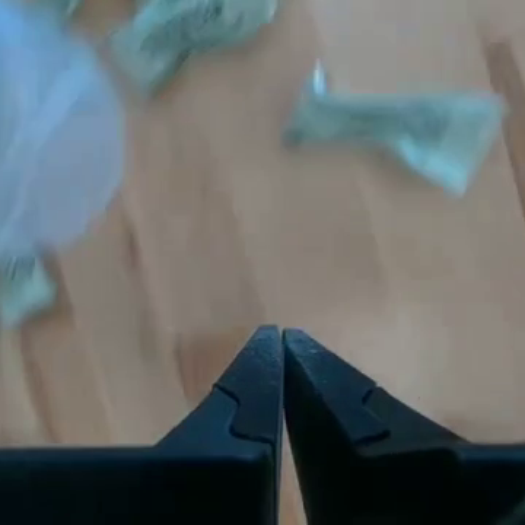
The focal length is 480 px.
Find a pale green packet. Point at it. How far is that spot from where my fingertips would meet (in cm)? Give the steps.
Where the fingertips would meet: at (287, 344), depth ≈ 10.9 cm
Pale green packet: at (435, 130), depth ≈ 14.7 cm
Forward = object depth − fingertip depth = 14.7 − 10.9 = 3.8 cm
Right of the fingertips ≈ 5.0 cm
Down from the fingertips ≈ -6.0 cm
Total distance = √(forward² + right² + down²) = √(3.8² + 5.0² + (-6.0)²) = 8.7 cm
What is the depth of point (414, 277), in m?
0.157
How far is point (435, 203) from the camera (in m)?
0.151
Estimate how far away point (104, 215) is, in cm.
19.9
